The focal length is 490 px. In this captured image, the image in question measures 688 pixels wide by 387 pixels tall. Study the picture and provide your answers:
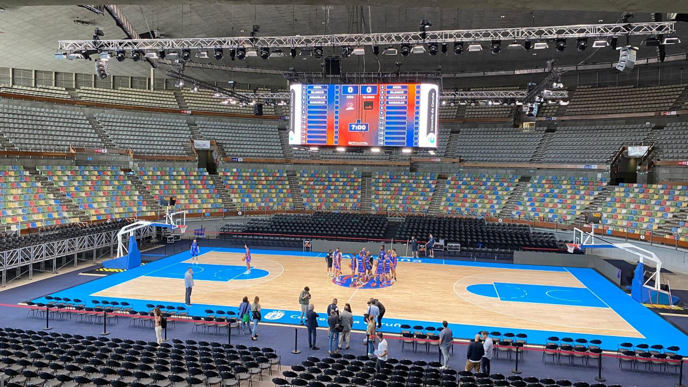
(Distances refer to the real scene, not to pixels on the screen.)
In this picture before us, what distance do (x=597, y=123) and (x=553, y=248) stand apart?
16.0 metres

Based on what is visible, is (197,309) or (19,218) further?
(19,218)

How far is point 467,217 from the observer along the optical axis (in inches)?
1491

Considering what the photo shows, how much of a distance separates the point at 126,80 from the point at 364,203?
24894 millimetres

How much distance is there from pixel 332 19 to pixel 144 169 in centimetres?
2160

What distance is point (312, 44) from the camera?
20.2 m

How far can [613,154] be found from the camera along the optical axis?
3656 centimetres

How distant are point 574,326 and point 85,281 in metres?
20.7

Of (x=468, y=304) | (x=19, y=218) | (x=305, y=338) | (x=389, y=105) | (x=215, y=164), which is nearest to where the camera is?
(x=305, y=338)

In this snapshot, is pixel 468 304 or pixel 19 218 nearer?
pixel 468 304

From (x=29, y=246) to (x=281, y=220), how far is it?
16.7 metres

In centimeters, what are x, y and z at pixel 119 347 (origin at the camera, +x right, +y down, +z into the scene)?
(-578, 398, 1254)

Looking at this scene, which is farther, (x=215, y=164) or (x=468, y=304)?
(x=215, y=164)

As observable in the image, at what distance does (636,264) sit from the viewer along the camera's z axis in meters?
27.9

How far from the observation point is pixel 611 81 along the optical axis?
1628 inches

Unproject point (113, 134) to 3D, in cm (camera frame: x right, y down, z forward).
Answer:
(-1889, -487, 3978)

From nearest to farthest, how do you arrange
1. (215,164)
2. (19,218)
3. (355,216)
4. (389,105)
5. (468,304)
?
(468,304), (389,105), (19,218), (355,216), (215,164)

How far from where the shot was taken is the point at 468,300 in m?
20.4

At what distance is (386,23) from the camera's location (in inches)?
1043

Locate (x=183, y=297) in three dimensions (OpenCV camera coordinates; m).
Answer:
(-6.69, 4.33, 20.30)

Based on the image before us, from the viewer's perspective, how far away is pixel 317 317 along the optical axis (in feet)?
49.1

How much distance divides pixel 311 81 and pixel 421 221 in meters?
14.1

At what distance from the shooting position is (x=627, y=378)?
41.9 ft
